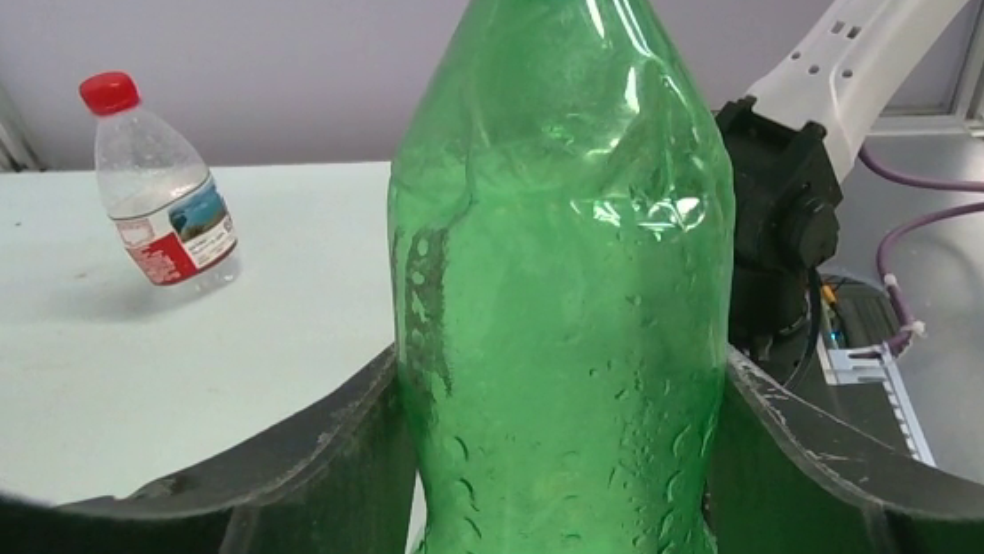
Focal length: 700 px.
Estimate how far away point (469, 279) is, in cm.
10.1
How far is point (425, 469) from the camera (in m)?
0.119
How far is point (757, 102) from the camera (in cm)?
39.4
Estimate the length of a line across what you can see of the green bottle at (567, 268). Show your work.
Physical size ≈ 5.4 cm
Opposite edges: (393, 268), (729, 268)
Apparent size = 729 − 393 = 336 px
